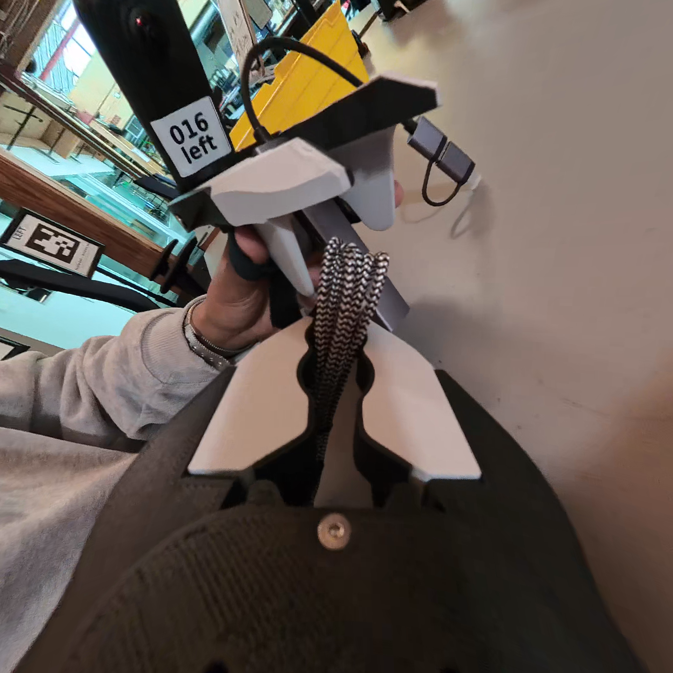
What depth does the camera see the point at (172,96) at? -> approx. 155 mm
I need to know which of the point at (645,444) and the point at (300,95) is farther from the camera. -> the point at (300,95)
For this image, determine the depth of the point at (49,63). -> approx. 4398 mm
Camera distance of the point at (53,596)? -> approx. 176 mm
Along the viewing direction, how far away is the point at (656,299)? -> approx. 108 mm
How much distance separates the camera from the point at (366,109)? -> approx. 106 mm
